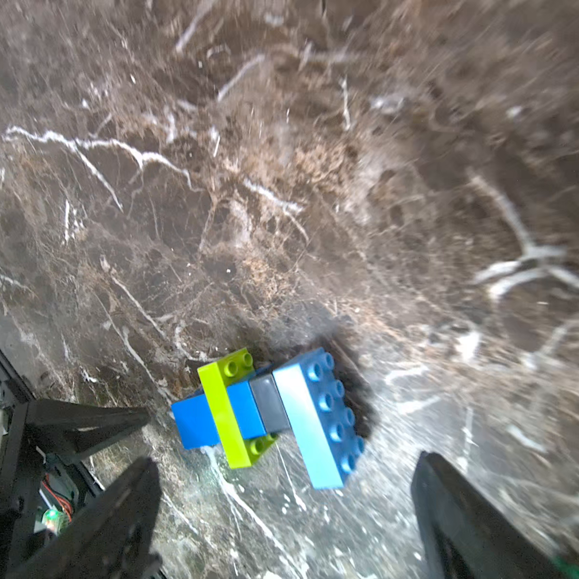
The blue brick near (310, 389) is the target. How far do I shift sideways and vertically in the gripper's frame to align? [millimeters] The gripper should go 11 millimeters right and 35 millimeters down.
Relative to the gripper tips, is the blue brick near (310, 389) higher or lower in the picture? The blue brick near (310, 389) is higher in the picture.
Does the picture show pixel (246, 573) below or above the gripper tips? Pixel (246, 573) appears below the gripper tips in the picture.
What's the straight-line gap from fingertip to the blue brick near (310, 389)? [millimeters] 80 millimeters in a straight line.
